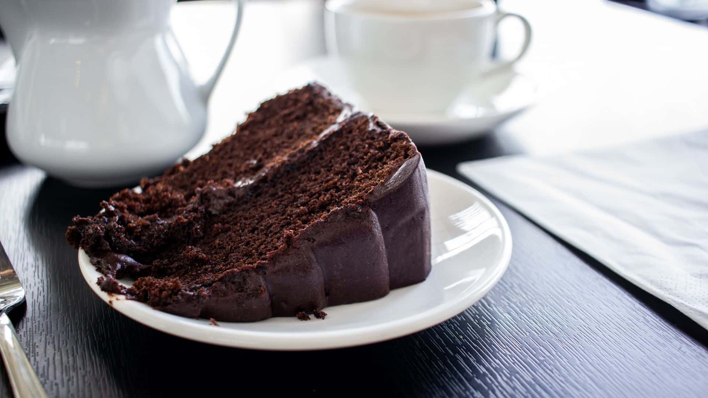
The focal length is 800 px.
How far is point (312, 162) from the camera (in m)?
0.34
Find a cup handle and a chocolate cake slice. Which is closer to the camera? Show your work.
Cup handle: at (523, 47), depth ≈ 49.5 cm
Chocolate cake slice: at (270, 217), depth ≈ 32.0 cm
Depths: 32.0 < 49.5
Closer: chocolate cake slice
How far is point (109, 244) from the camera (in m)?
0.30
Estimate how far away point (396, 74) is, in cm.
46.9
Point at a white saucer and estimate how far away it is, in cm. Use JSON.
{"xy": [379, 318], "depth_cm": 28.2}
